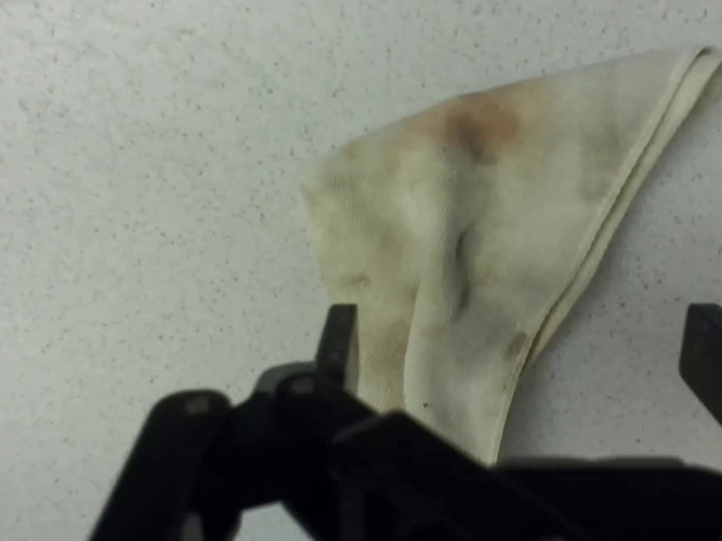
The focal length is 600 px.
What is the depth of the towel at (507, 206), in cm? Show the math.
Actual size ≈ 13.0 cm
Edge pixels: (375, 131), (599, 259)
Size in pixels = sqrt((599 - 375)^2 + (259 - 131)^2) = 258 px
Distance = focal length * actual size / size in pixels = 600 * 13.0 / 258 = 30.2 cm
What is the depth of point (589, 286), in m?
0.312
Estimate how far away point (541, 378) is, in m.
0.331
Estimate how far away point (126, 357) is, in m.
0.345
